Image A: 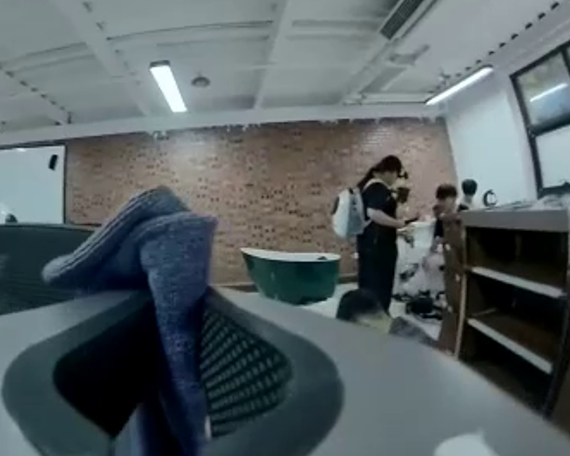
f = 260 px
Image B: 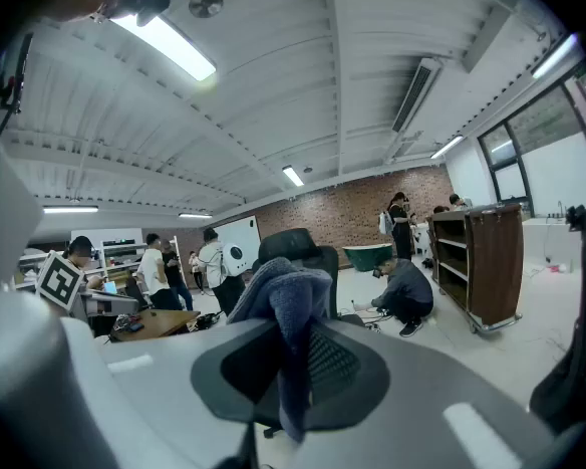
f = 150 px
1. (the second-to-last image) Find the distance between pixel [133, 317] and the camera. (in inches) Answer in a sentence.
From where the picture was taken, pixel [133, 317] is about 3 inches away.
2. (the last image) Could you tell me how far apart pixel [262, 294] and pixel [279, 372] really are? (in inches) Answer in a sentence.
Measured in 3D, the distance from pixel [262, 294] to pixel [279, 372] is 3 inches.
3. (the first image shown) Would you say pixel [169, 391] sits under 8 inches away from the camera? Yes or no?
Yes
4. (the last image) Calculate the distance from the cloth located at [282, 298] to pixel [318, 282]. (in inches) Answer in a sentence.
The distance of the cloth located at [282, 298] from pixel [318, 282] is about 1 inch.
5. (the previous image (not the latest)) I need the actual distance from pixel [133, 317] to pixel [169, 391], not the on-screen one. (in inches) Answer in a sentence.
As the crow flies, pixel [133, 317] to pixel [169, 391] is 2 inches.
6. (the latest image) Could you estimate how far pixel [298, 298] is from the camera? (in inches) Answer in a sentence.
Measured from the camera, pixel [298, 298] is 4 inches away.
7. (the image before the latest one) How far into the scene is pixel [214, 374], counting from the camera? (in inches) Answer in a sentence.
The distance from the camera to pixel [214, 374] is 4 inches.
